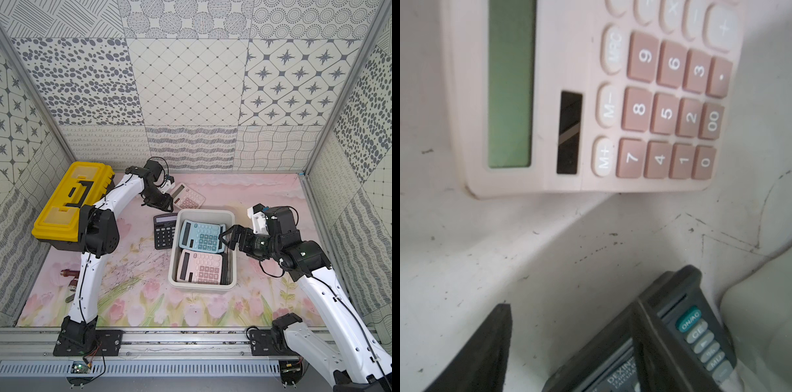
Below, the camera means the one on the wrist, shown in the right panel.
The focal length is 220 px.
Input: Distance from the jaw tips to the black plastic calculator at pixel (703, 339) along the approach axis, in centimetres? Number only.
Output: 2.0
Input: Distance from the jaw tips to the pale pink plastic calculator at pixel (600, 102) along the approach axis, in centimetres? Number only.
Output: 3.9
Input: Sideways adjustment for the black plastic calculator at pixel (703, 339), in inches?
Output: right 3.2
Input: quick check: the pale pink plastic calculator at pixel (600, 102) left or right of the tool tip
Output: right
